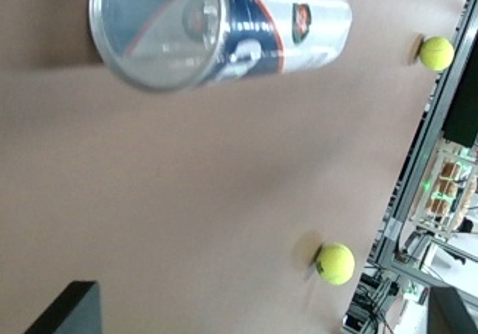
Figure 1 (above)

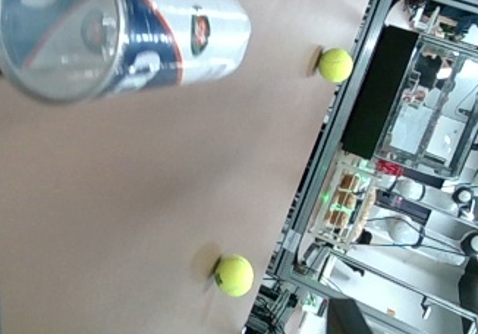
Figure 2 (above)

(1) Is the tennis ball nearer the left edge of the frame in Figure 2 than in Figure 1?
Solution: Yes
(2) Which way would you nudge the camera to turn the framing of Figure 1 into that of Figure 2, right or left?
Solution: Right
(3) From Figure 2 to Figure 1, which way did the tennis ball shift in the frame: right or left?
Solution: Right
